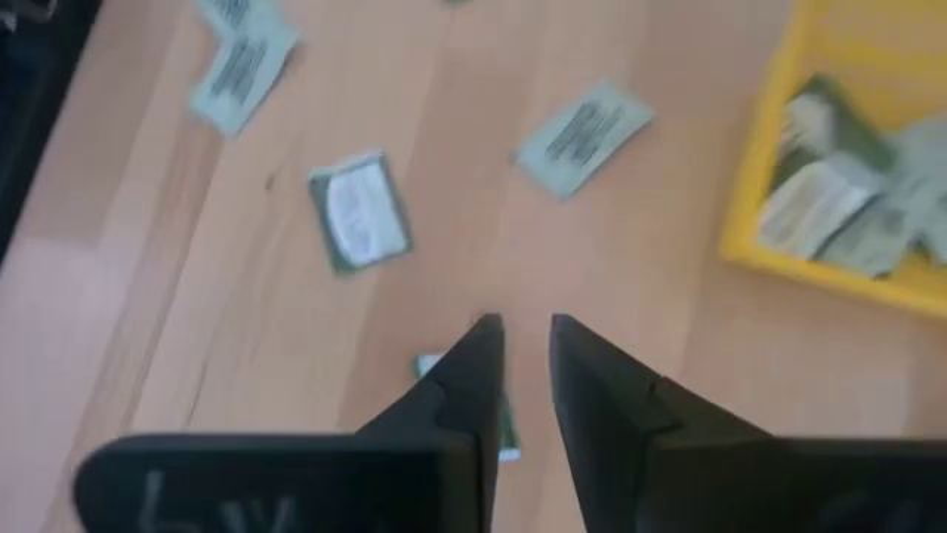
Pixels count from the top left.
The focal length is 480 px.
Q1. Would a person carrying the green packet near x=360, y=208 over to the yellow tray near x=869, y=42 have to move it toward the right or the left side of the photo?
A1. right

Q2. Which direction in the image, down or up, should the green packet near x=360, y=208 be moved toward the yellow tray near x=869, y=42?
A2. up

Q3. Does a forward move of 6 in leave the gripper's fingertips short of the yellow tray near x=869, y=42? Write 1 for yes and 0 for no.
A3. 0

